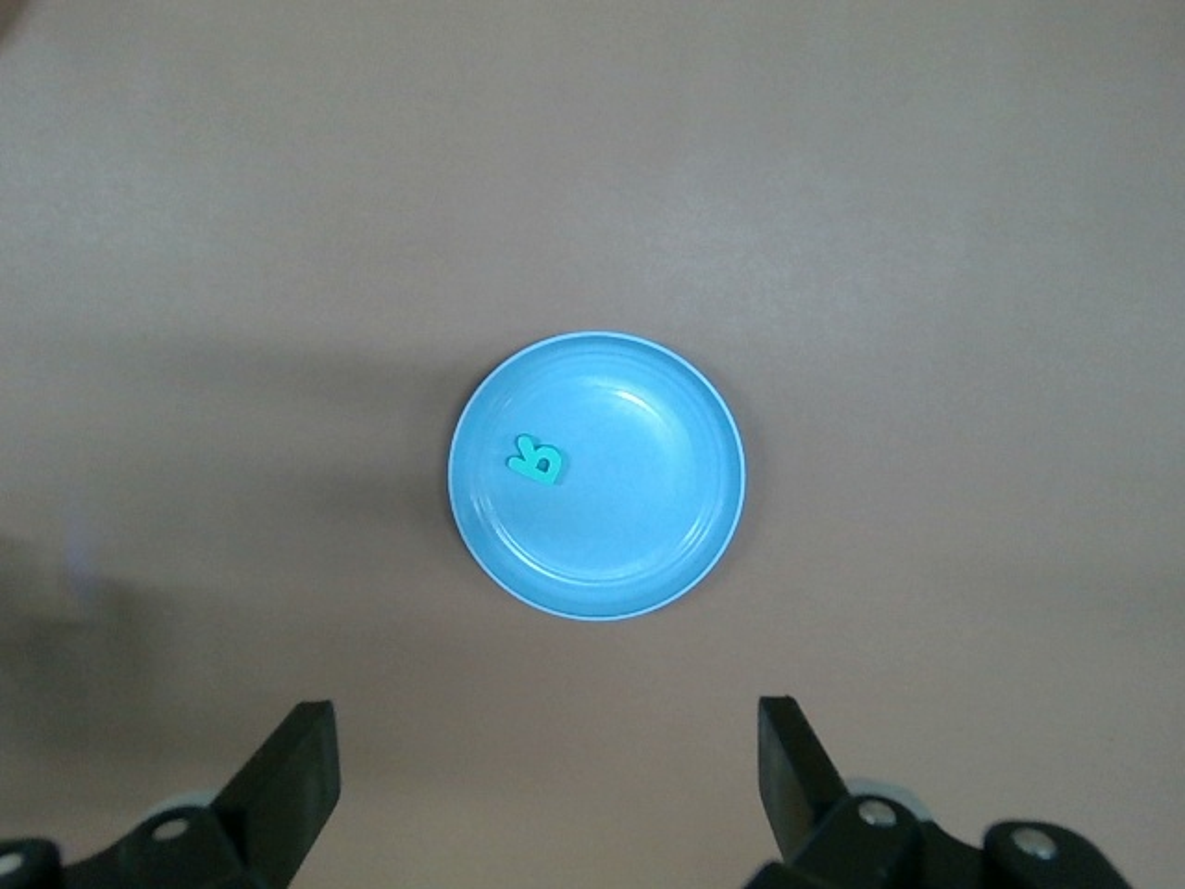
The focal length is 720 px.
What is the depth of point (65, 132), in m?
0.465
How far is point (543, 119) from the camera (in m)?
0.459
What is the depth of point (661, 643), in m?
0.522
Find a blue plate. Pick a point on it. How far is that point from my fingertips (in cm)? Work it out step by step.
Where the fingertips would meet: pixel (549, 708), depth ≈ 16.4 cm
Blue plate: pixel (598, 458), depth ≈ 49.2 cm
Forward = object depth − fingertip depth = 49.2 − 16.4 = 32.8 cm
Right of the fingertips ≈ 1.3 cm
Down from the fingertips ≈ -5.2 cm
Straight-line distance = √(forward² + right² + down²) = √(32.8² + 1.3² + (-5.2)²) = 33.2 cm
